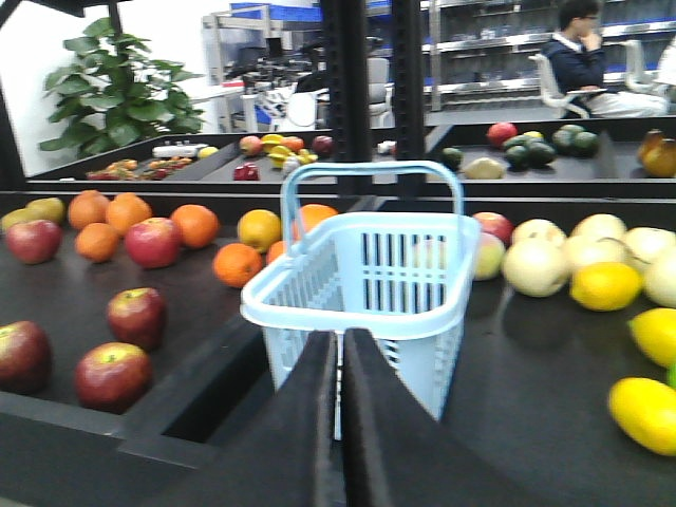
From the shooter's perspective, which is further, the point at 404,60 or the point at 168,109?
the point at 168,109

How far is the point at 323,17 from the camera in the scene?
3.201ft

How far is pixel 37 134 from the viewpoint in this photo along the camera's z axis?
2.964 metres

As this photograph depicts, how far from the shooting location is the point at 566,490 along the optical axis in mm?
430

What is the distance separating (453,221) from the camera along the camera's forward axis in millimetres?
629

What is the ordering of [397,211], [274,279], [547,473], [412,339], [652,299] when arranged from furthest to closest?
1. [397,211]
2. [652,299]
3. [274,279]
4. [547,473]
5. [412,339]

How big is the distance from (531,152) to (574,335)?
858 millimetres

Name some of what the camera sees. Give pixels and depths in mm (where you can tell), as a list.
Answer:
- yellow fruits [602,284]: 664 mm
- basket [359,275]: 690 mm
- seated person [576,47]
- apples [135,315]: 661 mm

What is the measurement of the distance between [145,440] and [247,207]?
0.771 meters

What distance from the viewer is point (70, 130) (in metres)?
2.933

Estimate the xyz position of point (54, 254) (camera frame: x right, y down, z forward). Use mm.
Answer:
(-578, 32, 1088)

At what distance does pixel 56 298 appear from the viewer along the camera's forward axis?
89.6 cm

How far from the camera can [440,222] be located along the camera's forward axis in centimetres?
63.8

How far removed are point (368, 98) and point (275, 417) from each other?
104.6 centimetres

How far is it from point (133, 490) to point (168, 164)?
1494 millimetres

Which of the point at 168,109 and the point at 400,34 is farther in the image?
the point at 168,109

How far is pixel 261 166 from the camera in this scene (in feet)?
5.827

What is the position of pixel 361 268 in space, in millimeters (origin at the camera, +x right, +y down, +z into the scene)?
(35, 40, 687)
